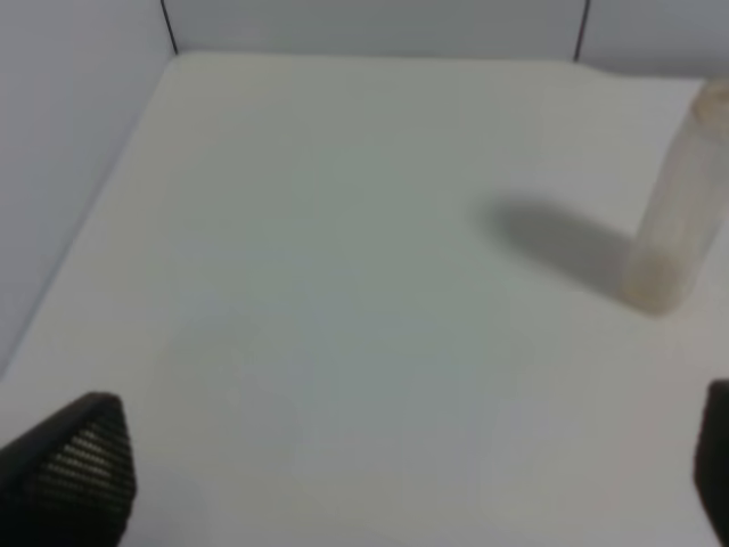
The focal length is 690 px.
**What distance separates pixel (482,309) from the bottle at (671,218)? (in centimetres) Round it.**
About 12 cm

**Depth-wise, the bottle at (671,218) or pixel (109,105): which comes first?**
The bottle at (671,218)

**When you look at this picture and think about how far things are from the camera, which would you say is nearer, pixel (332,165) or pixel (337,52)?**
Pixel (332,165)

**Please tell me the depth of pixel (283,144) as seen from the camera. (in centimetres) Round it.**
About 55 cm

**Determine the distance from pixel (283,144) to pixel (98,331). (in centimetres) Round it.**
About 21 cm

